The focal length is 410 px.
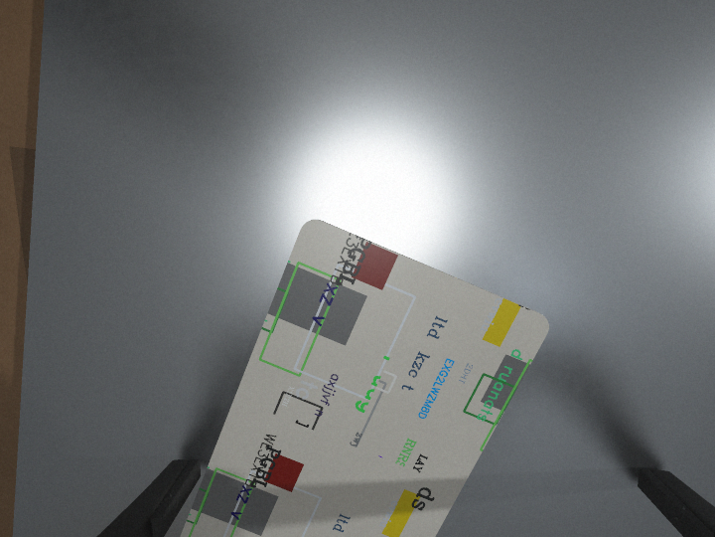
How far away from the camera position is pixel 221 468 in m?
0.093

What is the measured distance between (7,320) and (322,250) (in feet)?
0.241

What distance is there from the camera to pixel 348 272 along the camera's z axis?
0.083m

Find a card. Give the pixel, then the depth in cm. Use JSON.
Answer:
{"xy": [362, 397], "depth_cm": 8.8}

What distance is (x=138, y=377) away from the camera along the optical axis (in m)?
0.090

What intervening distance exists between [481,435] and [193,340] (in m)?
0.065

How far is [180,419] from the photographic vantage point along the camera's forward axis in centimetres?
9.2

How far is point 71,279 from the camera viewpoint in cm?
8.6

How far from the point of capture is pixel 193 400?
91mm

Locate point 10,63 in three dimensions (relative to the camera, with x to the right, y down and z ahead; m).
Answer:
(-0.068, -0.040, 0.081)

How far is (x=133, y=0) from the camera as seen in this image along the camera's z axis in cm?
7.5

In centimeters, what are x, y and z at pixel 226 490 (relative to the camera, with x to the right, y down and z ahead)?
(-3.0, 5.1, 9.4)

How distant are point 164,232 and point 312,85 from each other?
1.63 inches

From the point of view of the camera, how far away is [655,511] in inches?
3.59
